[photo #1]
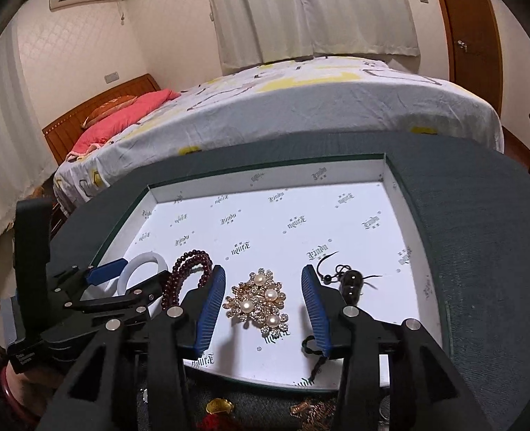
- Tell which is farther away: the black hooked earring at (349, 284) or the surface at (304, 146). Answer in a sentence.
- Checking the black hooked earring at (349, 284) against the surface at (304, 146), the farther from the camera turns out to be the surface at (304, 146).
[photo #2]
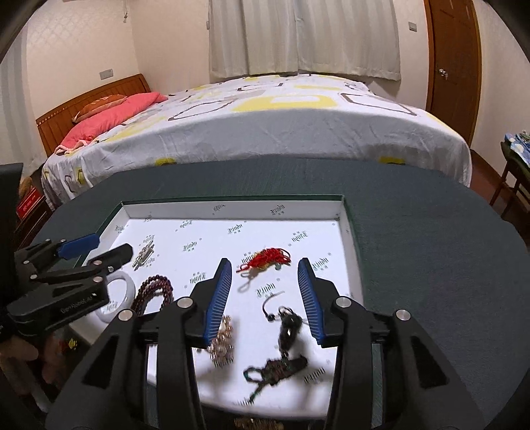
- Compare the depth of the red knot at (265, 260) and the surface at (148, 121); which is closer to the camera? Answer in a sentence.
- Comparing how far the red knot at (265, 260) and the surface at (148, 121) are from the camera, the nearer is the red knot at (265, 260).
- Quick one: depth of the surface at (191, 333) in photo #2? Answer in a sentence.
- The camera depth at the surface at (191, 333) in photo #2 is 6.3 cm.
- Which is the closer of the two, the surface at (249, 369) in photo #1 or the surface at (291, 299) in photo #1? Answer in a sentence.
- Comparing the surface at (249, 369) in photo #1 with the surface at (291, 299) in photo #1, the nearer to the camera is the surface at (249, 369) in photo #1.
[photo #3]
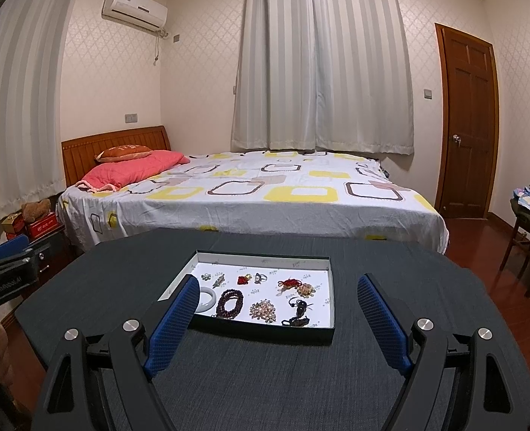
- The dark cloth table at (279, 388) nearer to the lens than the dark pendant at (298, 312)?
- Yes
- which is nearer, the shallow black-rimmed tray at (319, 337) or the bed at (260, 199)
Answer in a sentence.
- Between the shallow black-rimmed tray at (319, 337) and the bed at (260, 199), the one more in the foreground is the shallow black-rimmed tray.
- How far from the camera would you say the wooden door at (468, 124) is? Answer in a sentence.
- Relative to the camera, the wooden door at (468, 124) sits at a depth of 148.0 cm.
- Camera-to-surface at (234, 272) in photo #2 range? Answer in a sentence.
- Looking through the camera, the surface at (234, 272) in photo #2 is about 19.9 cm away.
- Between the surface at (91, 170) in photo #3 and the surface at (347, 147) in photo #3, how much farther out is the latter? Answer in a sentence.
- Compared with the surface at (91, 170) in photo #3, the surface at (347, 147) in photo #3 is farther from the lens by 46.9 cm.
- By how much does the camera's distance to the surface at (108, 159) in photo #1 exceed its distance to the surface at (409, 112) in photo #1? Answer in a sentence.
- Taking the surface at (409, 112) in photo #1 as the reference, the surface at (108, 159) in photo #1 is farther away by 31.4 cm.
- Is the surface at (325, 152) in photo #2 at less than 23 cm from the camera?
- No
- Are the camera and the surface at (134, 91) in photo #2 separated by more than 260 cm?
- No
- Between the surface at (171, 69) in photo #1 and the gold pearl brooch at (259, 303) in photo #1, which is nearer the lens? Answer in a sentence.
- When the gold pearl brooch at (259, 303) in photo #1 and the surface at (171, 69) in photo #1 are compared by distance to the camera, the closer is the gold pearl brooch at (259, 303) in photo #1.
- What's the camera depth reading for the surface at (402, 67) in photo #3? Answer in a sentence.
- The depth of the surface at (402, 67) in photo #3 is 148.6 cm.
